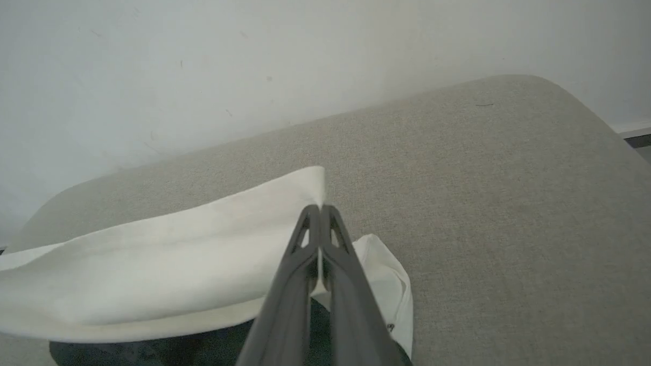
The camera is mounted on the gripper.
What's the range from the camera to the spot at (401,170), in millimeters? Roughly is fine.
roughly 300 mm
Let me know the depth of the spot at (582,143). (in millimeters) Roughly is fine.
roughly 276 mm
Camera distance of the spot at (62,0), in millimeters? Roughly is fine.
roughly 407 mm
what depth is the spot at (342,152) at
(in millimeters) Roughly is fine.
roughly 349 mm
